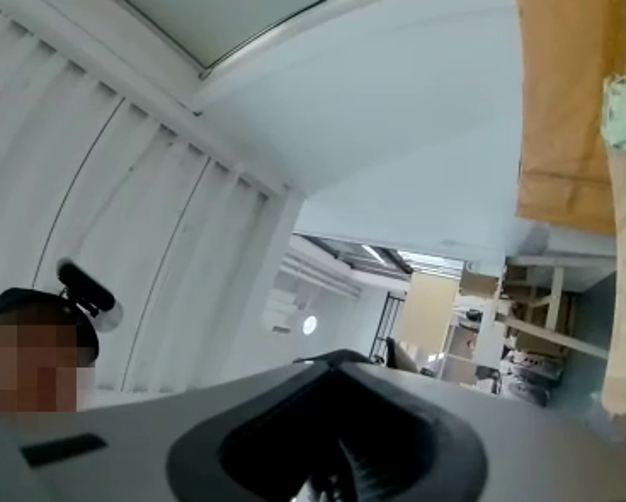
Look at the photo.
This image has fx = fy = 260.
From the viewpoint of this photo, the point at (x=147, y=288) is 1.6 m away.
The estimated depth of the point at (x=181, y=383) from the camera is 1.9 m.
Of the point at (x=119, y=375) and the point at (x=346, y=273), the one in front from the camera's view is the point at (x=119, y=375).
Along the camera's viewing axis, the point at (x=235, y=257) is 2.1 m out.
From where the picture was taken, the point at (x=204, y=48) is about 1.1 m away.
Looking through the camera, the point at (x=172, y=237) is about 1.7 m away.
